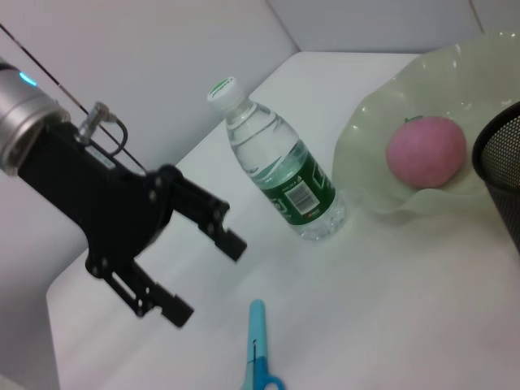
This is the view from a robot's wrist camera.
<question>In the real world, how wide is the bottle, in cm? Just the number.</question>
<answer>5.8</answer>
